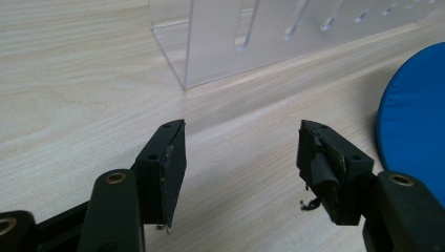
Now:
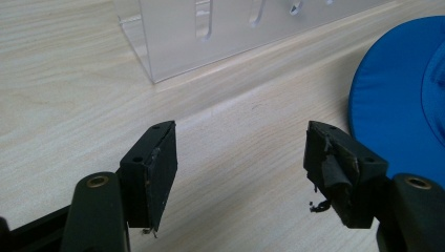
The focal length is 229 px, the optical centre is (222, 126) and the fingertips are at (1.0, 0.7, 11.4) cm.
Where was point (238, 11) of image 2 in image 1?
[276, 22]
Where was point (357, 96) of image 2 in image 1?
[386, 113]
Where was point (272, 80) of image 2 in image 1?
[299, 93]
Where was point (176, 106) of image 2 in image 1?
[207, 113]
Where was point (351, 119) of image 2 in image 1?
[379, 136]
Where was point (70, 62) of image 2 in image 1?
[103, 63]
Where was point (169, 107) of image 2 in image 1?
[200, 114]
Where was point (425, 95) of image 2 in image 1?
out of view
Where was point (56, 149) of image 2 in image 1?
[88, 149]
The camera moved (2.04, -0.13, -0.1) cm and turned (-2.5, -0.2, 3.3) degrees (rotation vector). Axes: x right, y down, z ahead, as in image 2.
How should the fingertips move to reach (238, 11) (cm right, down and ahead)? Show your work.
In image 1: (276, 22)
Lens distortion: small
With the camera's turn undone = (276, 22) rotated by (2.5, 0.2, -3.3) degrees = (272, 7)
Shift in x = 272 - 238 = 34 px
Pixels from centre = 272 - 222 = 50 px
Depth = (focal length × move right - pixels from centre × move ahead) / shift = (229 × 2.04 - 50 × (-0.1)) / 34 = (467.16 - (-5)) / 34 = 472.16 / 34 = 13.9 cm
Right of the camera = (x - centre x) × depth / focal length = (238 - 222) × 13.9 / 229 = 1.0 cm
Down from the camera = (y - centre y) × depth / focal length = (11 - 126) × 13.9 / 229 = -7.0 cm
From the fingertips = (right, down, depth) - fingertips = (1.0, -7.0, 13.9) - (1.0, 0.7, 11.4) = (0.0, -7.7, 2.5) cm
Between the fingers? no
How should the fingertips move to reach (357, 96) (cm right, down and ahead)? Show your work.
In image 1: (386, 113)
Lens distortion: small
With the camera's turn undone = (386, 113) rotated by (2.5, 0.2, -3.3) degrees = (387, 93)
Shift in x = 387 - 357 = 30 px
Pixels from centre = 387 - 222 = 165 px
Depth = (focal length × move right - pixels from centre × move ahead) / shift = (229 × 2.04 - 165 × (-0.1)) / 30 = (467.16 - (-16.5)) / 30 = 483.66 / 30 = 16.1 cm
Right of the camera = (x - centre x) × depth / focal length = (357 - 222) × 16.1 / 229 = 9.5 cm
Down from the camera = (y - centre y) × depth / focal length = (96 - 126) × 16.1 / 229 = -2.1 cm
From the fingertips = (right, down, depth) - fingertips = (9.5, -2.1, 16.1) - (1.0, 0.7, 11.4) = (8.5, -2.8, 4.7) cm
Between the fingers? no
